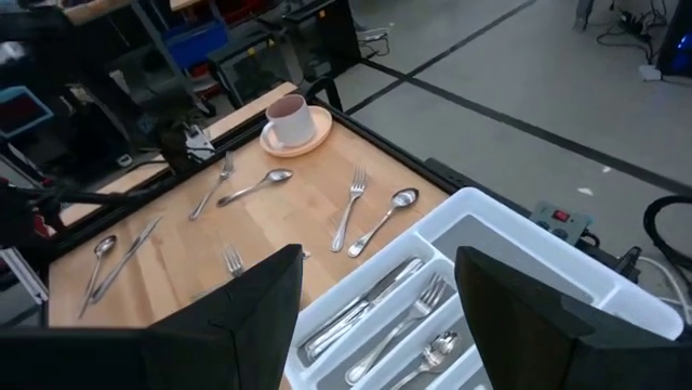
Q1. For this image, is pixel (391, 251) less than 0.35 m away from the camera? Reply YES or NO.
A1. NO

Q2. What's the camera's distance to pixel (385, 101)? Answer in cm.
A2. 244.3 cm

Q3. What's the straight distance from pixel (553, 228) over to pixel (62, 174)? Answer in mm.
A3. 3056 mm

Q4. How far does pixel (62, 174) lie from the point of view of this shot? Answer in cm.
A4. 249.7 cm

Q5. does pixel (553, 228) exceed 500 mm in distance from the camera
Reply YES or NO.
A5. YES

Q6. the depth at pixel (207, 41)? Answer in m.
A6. 2.728 m

